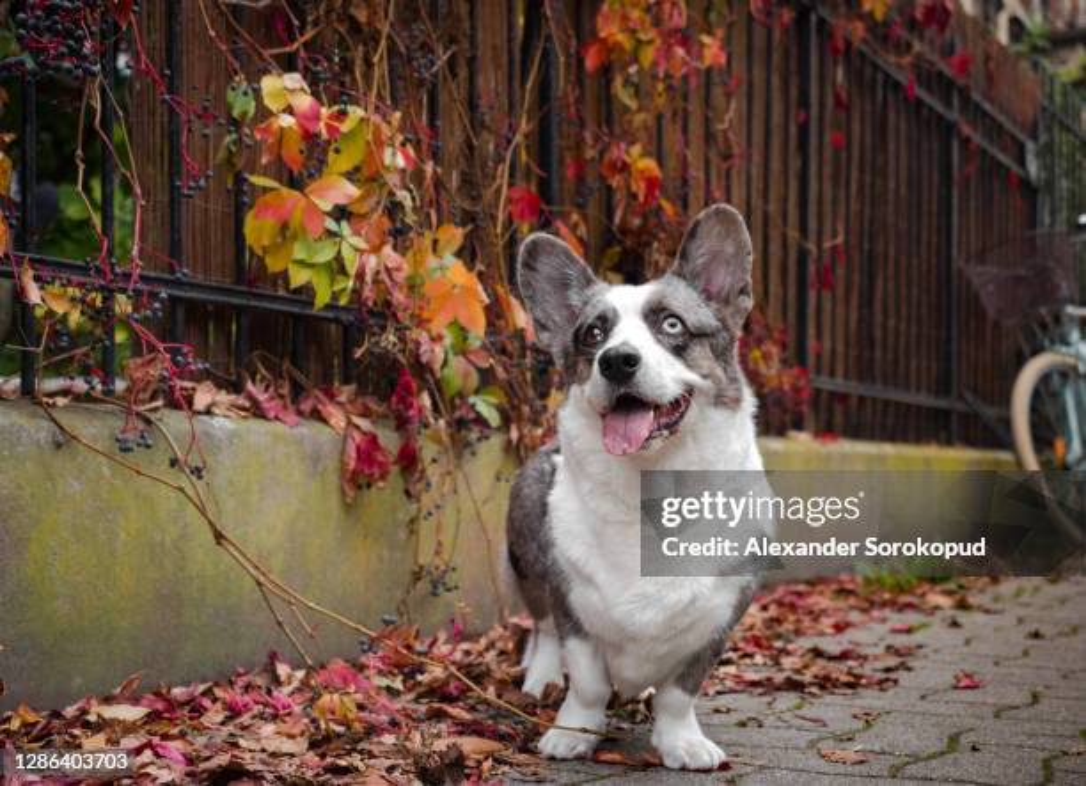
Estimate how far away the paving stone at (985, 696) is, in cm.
389.8
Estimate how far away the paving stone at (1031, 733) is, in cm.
332.7
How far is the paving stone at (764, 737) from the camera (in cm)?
332.8
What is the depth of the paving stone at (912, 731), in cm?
335.5
